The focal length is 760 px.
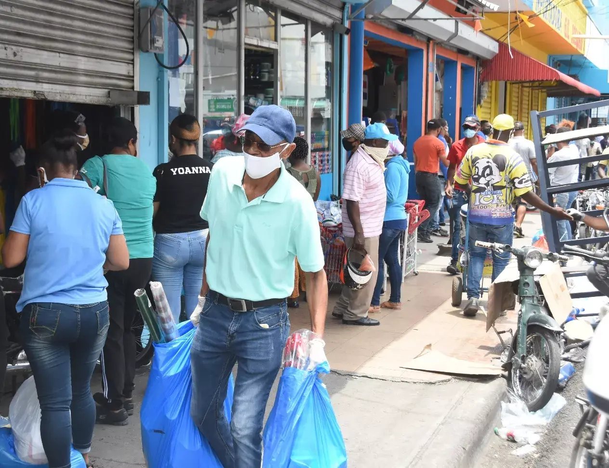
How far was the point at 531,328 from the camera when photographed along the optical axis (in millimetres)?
5535

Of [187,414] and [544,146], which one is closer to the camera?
[187,414]

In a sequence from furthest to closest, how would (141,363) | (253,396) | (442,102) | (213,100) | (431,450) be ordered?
(442,102) → (213,100) → (141,363) → (431,450) → (253,396)

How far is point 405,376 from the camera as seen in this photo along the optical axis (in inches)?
231

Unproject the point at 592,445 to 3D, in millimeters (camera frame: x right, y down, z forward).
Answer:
(1341, 983, 3523)

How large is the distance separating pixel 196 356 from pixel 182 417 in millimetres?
305

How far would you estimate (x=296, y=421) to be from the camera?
303cm

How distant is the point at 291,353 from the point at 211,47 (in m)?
5.12

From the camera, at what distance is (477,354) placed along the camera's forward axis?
6.49 m

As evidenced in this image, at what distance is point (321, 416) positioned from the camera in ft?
10.2

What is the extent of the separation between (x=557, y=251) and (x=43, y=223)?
4.73 metres

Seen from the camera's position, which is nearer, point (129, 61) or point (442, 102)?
point (129, 61)

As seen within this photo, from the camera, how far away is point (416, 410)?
5.14 m

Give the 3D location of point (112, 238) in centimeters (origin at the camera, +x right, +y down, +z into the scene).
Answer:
(-94, 2, 371)

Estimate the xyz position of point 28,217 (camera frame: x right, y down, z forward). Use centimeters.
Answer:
(-124, -8, 339)

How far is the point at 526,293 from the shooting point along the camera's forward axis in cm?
562

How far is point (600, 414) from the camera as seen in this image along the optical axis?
3.41 meters

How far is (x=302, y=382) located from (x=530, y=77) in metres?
16.6

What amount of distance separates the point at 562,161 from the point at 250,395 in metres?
4.28

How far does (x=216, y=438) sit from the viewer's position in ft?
10.9

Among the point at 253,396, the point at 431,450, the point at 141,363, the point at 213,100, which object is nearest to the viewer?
the point at 253,396

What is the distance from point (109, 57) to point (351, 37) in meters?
5.45

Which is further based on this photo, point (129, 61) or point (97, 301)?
point (129, 61)
